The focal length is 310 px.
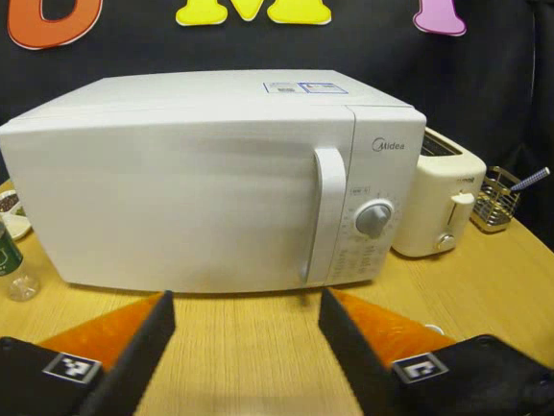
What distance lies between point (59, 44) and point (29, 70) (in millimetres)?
103

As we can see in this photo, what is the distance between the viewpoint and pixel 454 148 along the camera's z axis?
384mm

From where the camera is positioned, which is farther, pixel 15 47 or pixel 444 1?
pixel 444 1

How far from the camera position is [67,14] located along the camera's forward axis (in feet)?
1.377

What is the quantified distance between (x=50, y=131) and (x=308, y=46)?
57.1cm

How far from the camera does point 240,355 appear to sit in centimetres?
27.6

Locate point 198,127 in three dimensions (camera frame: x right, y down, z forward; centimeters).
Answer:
(-5.8, -6.6, 21.2)

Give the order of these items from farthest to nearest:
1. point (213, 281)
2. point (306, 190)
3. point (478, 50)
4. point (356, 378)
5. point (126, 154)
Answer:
point (478, 50) → point (213, 281) → point (306, 190) → point (126, 154) → point (356, 378)

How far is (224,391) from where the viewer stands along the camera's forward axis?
0.237 m

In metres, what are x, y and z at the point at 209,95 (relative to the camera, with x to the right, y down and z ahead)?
(-0.060, -0.113, 0.251)

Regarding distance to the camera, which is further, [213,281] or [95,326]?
[213,281]

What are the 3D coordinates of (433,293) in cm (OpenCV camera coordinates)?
(20.4, 13.3, 35.3)

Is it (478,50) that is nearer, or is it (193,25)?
(193,25)

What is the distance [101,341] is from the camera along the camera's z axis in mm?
94

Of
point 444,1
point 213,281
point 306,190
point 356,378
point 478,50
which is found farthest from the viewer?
point 478,50

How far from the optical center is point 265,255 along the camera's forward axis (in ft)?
1.004

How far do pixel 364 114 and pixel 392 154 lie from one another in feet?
0.159

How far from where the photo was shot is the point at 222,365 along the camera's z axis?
264mm

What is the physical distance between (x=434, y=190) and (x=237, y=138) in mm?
252

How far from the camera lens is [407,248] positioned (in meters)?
0.402

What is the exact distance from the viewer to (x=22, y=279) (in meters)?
0.271

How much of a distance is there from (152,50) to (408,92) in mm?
610

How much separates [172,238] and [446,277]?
0.359 metres
